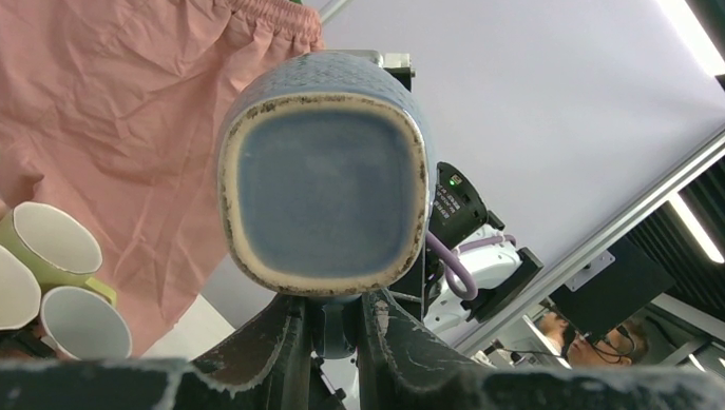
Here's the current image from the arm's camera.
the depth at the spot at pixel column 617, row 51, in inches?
32.0 in.

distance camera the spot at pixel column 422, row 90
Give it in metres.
0.797 m.

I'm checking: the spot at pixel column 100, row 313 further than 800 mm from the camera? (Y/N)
N.

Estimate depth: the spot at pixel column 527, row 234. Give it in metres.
0.872 m.

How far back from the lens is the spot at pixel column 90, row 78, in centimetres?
47.4 cm.

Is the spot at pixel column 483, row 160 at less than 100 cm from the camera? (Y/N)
Y.

